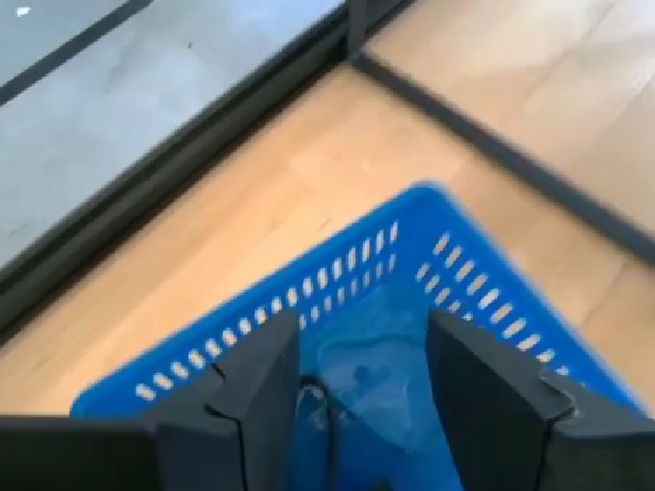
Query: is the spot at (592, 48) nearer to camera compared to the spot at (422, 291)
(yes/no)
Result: no
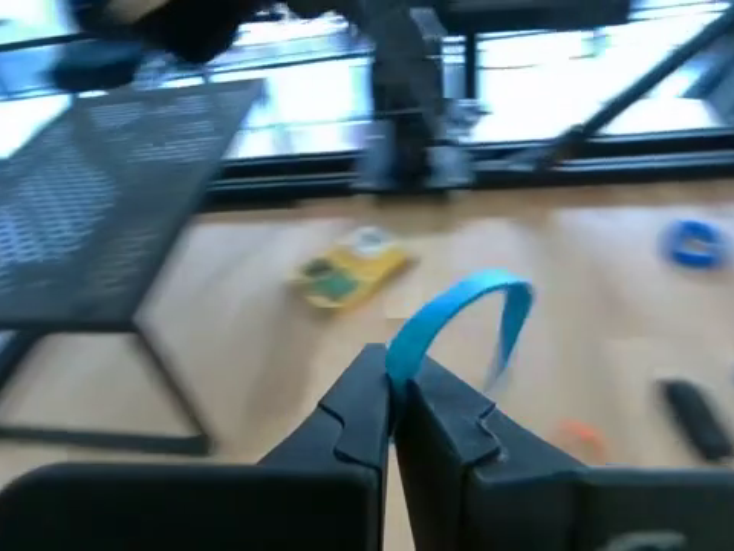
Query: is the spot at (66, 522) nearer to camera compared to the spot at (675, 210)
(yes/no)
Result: yes
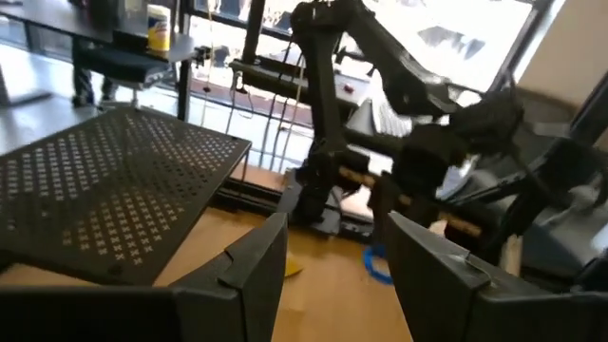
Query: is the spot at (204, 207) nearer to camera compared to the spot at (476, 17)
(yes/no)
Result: yes
